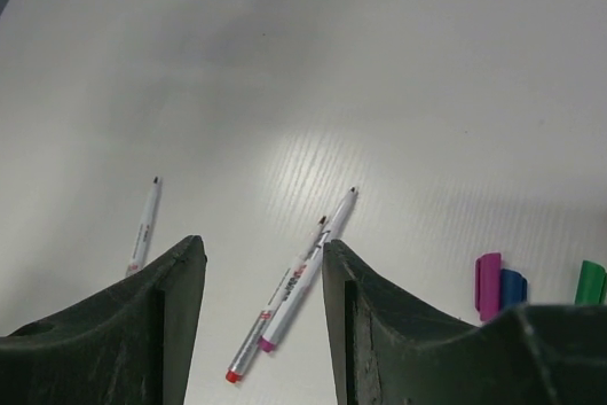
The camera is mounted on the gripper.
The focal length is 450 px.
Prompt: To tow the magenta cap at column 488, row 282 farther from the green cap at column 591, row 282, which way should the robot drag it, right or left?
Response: left

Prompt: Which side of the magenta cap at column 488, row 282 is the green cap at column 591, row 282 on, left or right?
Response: right

